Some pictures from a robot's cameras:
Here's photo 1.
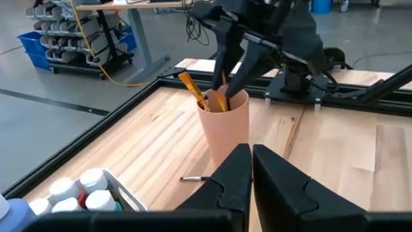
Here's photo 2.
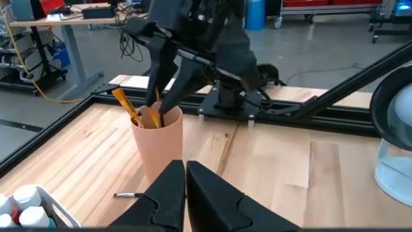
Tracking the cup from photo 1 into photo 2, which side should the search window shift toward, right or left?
left

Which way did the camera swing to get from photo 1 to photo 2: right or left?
right

